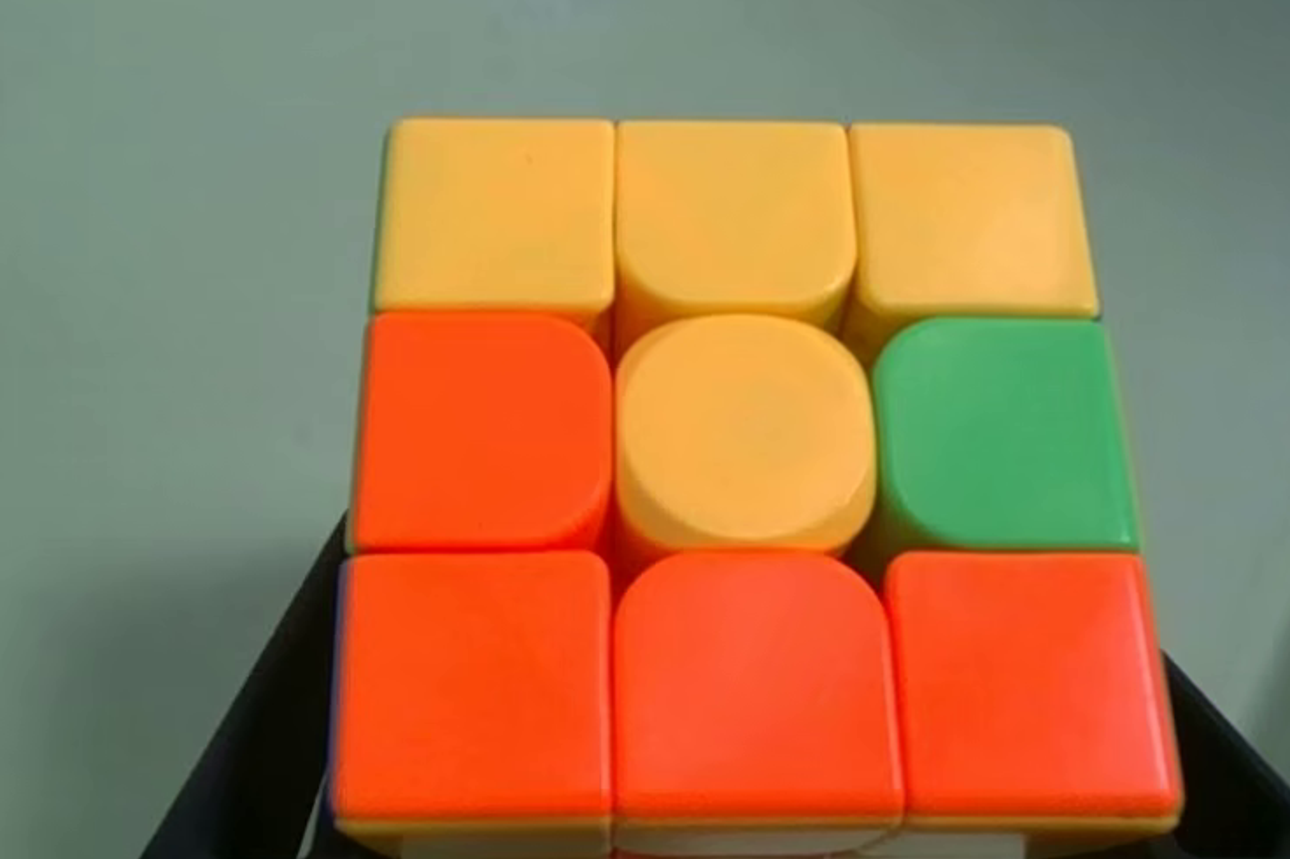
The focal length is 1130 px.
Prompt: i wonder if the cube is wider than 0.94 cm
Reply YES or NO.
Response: YES

